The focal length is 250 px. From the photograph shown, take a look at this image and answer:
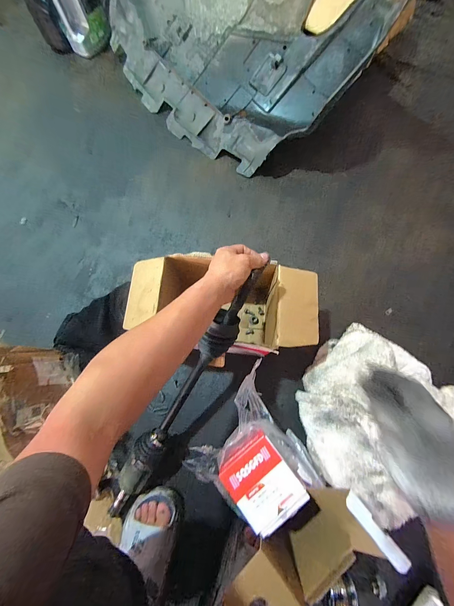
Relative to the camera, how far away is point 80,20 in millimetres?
1007

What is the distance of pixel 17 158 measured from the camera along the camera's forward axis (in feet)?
3.159

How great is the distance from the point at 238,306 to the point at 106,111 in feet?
3.406

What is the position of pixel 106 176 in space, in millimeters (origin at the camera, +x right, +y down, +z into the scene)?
(-442, -466, 920)

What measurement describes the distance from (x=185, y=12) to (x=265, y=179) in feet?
2.402

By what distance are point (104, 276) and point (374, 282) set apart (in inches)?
33.41

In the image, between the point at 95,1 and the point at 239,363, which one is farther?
the point at 95,1

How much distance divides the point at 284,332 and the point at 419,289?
0.506 meters

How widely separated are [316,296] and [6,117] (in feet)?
4.787

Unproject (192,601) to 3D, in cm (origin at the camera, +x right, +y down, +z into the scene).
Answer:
(-8.3, 70.3, 58.9)

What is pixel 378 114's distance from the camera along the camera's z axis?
963 mm

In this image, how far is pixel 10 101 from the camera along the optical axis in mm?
1144

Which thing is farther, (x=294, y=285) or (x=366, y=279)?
(x=366, y=279)

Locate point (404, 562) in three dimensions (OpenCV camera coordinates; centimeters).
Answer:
(23.5, 34.3, 33.1)

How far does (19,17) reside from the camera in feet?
4.010

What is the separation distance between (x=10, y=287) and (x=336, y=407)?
102.9 centimetres

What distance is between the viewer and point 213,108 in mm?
923

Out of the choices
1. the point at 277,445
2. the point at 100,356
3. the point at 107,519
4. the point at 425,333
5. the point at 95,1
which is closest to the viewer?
the point at 100,356

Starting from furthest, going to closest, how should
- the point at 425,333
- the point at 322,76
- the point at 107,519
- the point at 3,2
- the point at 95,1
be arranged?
the point at 3,2 → the point at 95,1 → the point at 322,76 → the point at 425,333 → the point at 107,519

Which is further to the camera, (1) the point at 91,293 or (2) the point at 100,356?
(1) the point at 91,293

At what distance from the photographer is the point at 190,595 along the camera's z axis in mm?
597

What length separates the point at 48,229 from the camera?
0.861 meters

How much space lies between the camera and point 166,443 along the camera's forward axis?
2.172ft
